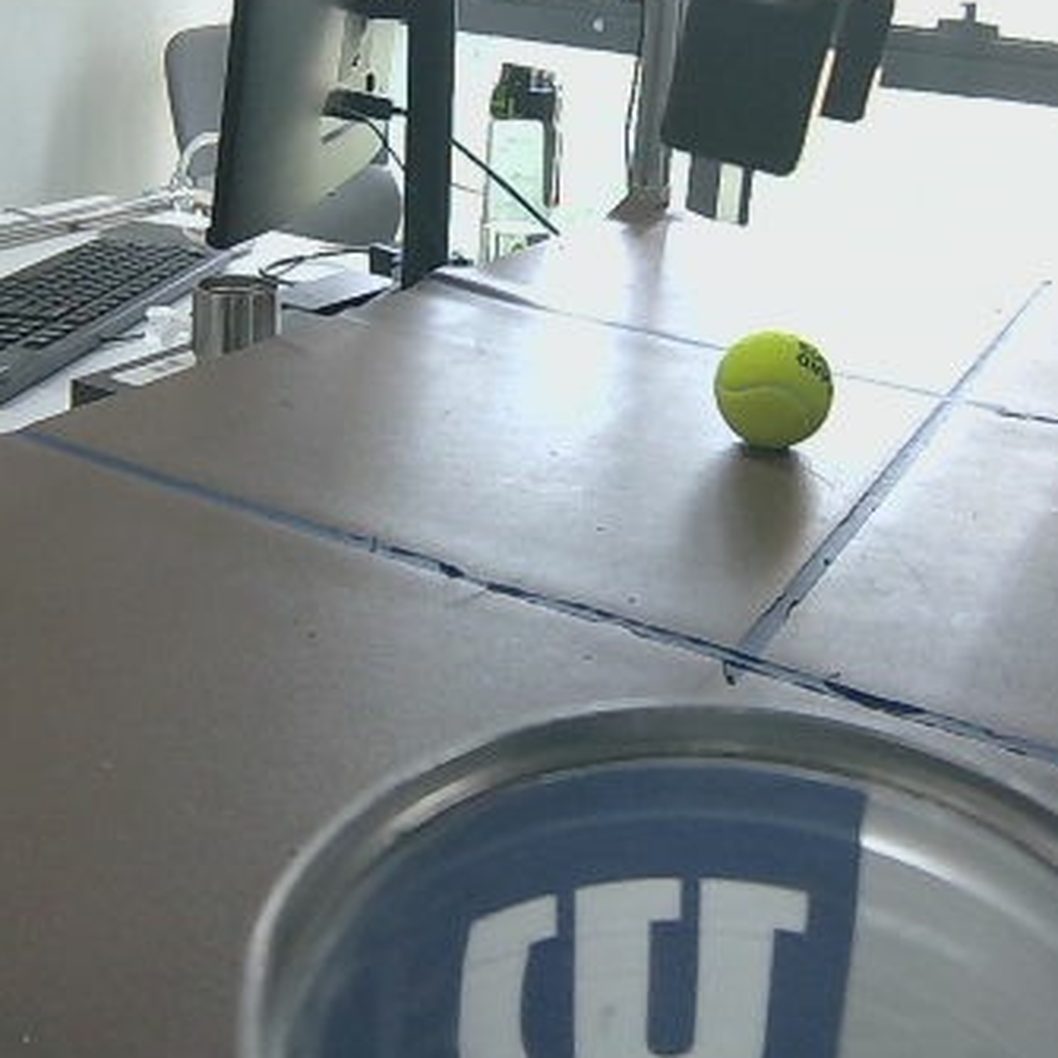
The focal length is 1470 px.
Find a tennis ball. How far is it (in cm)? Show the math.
Position in the image: (775, 390)
Opposite edges: (712, 390), (835, 390)
Size in the image = 835 - 712 = 123 px
Actual size ≈ 6.8 cm
Depth = focal length × actual size / size in the image = 1470 × 6.8 / 123 = 81.3 cm
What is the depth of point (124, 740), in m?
0.502
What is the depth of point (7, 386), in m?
1.071
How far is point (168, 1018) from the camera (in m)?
0.383
